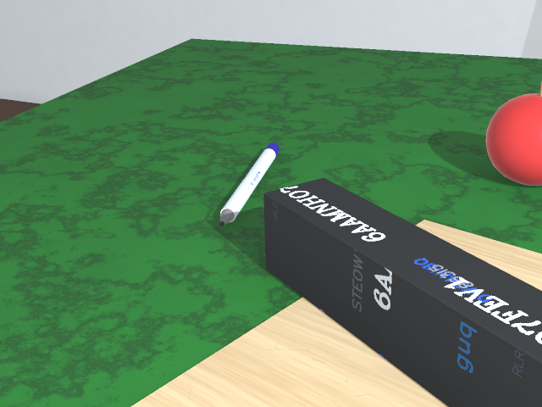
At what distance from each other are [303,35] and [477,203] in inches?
94.19

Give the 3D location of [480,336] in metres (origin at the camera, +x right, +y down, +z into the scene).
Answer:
(0.080, 0.050, 0.293)

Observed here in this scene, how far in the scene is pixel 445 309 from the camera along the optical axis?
30.6 centimetres

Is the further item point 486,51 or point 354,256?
point 486,51

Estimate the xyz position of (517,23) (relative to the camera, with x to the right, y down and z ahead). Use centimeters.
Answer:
(79.9, -58.2, 248.6)

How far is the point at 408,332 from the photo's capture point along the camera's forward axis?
331 millimetres

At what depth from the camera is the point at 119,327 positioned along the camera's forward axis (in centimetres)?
38.3

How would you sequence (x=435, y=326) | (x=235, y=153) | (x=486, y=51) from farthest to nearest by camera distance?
(x=486, y=51)
(x=235, y=153)
(x=435, y=326)

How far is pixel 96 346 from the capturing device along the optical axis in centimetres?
36.9

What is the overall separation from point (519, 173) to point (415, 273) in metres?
0.227

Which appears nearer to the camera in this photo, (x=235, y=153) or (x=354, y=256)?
(x=354, y=256)

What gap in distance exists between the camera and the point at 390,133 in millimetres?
656

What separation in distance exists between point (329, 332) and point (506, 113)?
0.235 meters

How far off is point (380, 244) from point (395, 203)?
0.169 m

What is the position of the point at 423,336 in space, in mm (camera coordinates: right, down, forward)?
(64, 56, 323)

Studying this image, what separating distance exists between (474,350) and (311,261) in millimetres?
112

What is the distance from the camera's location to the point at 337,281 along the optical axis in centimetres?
37.1

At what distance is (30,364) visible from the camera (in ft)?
1.169

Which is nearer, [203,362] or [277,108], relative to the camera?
[203,362]

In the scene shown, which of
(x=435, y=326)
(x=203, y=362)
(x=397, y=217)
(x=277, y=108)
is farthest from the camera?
(x=277, y=108)

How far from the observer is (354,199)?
403 millimetres

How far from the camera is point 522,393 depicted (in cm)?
28.0

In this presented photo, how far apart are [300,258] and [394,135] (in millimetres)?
283
